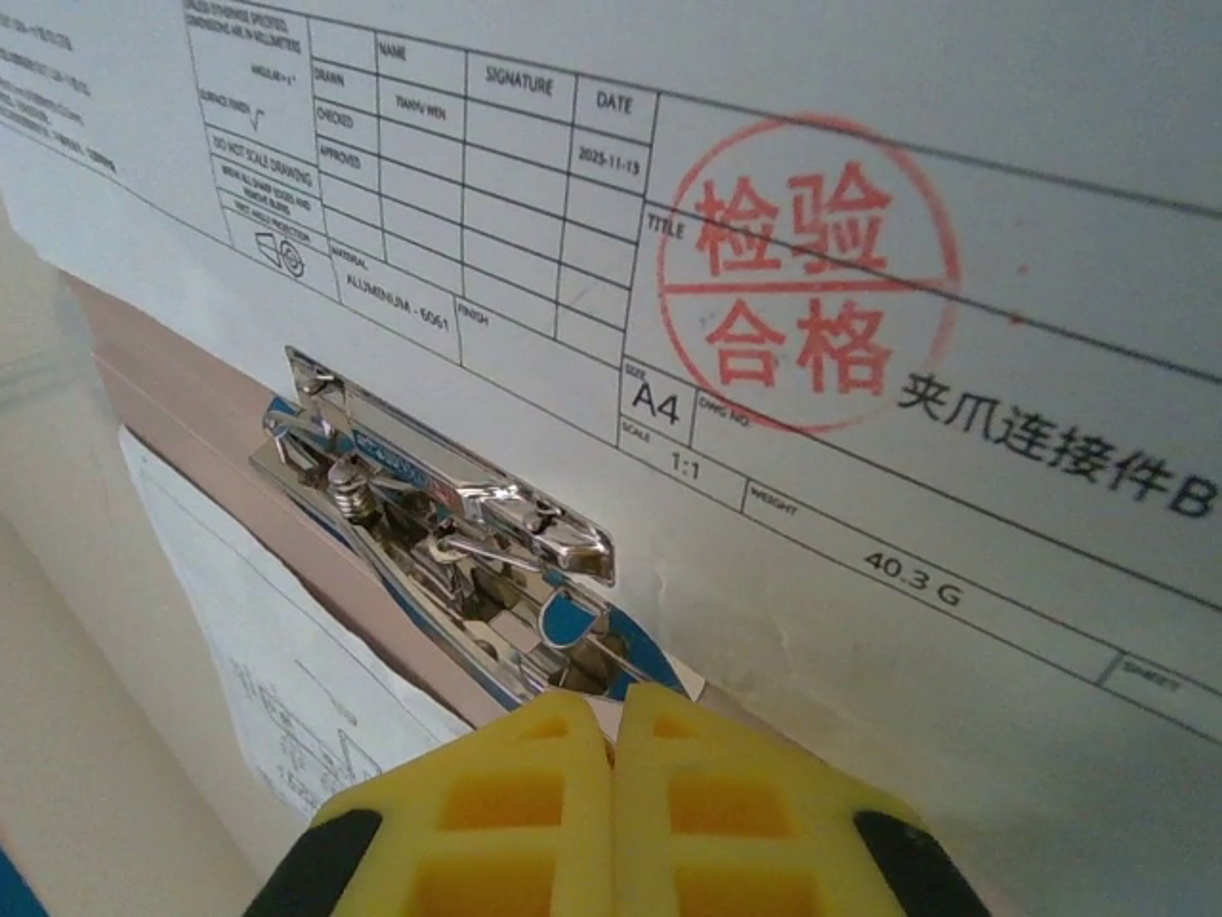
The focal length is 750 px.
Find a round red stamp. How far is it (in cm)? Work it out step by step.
Location: (812, 262)
Endpoints: (733, 133), (878, 409)
Apparent size = √((878 − 733)² + (409 − 133)²) = 312 px
True size ≈ 2.3 cm
Depth = focal length × true size / apparent size = 750 × 2.3 / 312 = 5.5 cm
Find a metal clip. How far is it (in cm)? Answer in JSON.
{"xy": [485, 562], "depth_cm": 10.7}
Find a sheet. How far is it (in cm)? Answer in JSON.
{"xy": [829, 295], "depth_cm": 5.4}
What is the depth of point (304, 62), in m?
0.083
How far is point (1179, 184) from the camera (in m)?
0.039
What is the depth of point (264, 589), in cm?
19.5
